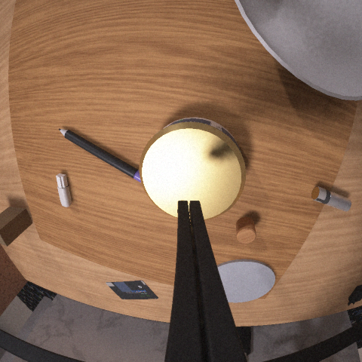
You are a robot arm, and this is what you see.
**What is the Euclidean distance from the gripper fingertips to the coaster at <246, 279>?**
~18.8 cm

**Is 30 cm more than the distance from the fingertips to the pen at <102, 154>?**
yep

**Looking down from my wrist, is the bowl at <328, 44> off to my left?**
nope

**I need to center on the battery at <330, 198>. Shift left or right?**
right

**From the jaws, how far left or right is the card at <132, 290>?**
7.8 cm to the left

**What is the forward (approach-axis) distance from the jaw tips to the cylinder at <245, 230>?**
~4.0 cm

